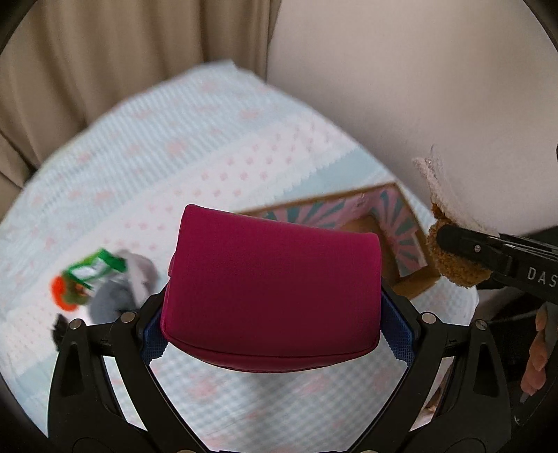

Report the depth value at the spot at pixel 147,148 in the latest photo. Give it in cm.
41.2
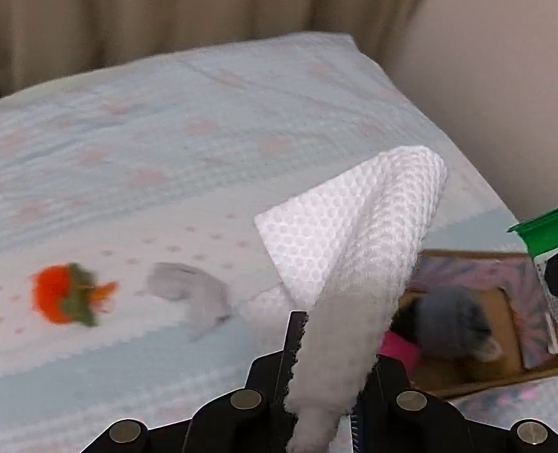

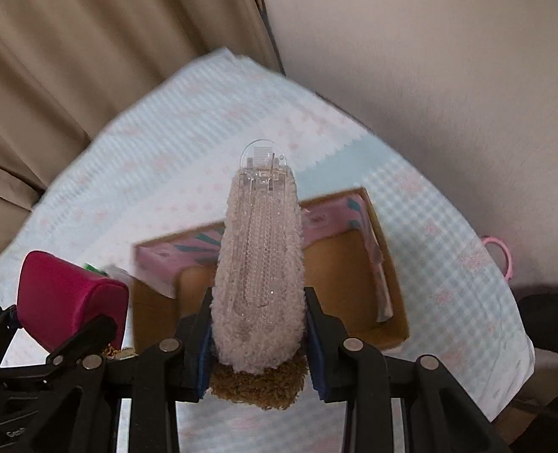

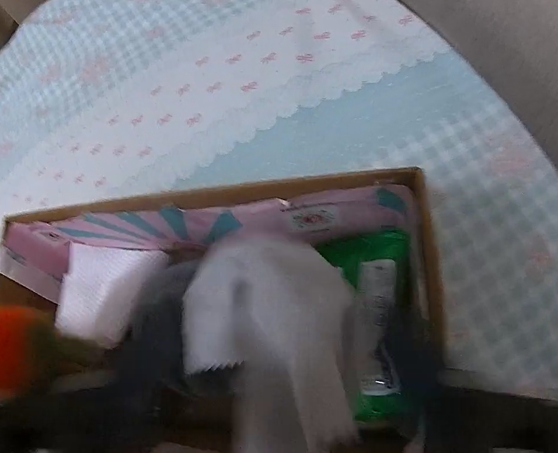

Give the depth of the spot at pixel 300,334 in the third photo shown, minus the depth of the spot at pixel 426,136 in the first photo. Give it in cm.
-34.0
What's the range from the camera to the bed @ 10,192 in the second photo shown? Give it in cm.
54.0
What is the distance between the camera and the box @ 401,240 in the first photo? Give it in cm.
31.2
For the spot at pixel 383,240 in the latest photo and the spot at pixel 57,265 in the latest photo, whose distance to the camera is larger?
spot at pixel 57,265 in the latest photo
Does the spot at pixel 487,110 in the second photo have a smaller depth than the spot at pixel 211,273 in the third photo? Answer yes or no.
No
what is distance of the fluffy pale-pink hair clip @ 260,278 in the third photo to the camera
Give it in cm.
10.7
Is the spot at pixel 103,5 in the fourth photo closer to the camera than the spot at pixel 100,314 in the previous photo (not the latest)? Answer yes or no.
No
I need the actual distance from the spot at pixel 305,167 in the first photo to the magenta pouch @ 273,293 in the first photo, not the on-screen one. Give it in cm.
37.5
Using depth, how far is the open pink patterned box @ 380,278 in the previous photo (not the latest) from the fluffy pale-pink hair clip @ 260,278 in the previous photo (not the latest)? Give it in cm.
20.0
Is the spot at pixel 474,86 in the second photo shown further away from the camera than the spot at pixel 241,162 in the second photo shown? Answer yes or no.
Yes
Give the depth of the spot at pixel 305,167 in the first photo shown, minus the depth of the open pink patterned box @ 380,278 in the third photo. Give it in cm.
16.2
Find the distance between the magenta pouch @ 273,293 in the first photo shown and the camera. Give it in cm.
7.8
